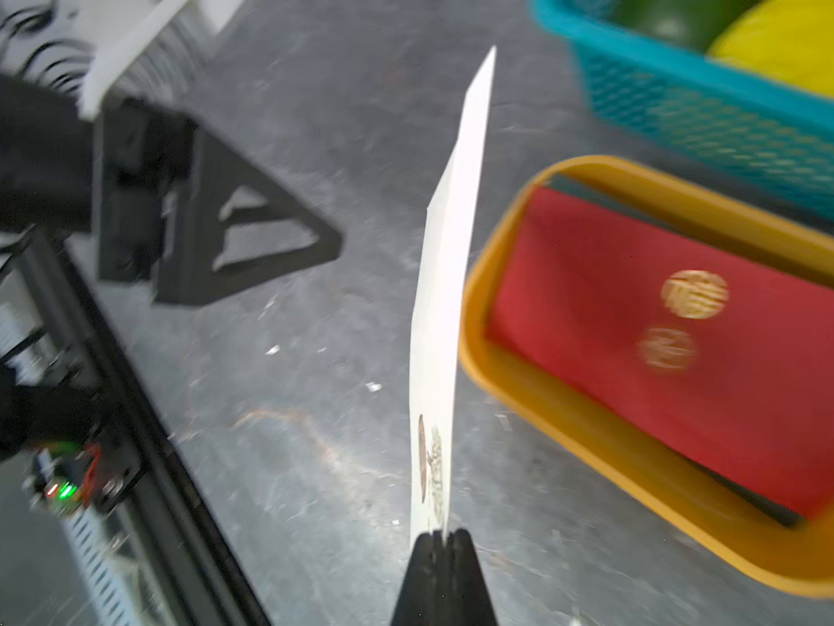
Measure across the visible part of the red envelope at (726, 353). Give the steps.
Real span ≈ 11.2 cm
Edges: (690, 458), (758, 264)
Span in pixels = √((758 - 690)² + (458 - 264)²) = 206 px
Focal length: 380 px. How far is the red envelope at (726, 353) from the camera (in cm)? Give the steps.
Depth = focal length · real span / span in pixels = 380 · 11.2 / 206 = 20.7 cm
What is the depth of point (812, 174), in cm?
22.9
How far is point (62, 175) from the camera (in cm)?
15.1
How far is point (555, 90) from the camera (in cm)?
34.2
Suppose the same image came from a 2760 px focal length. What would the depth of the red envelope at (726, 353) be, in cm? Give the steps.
Depth = focal length · real span / span in pixels = 2760 · 11.2 / 206 = 150.1 cm
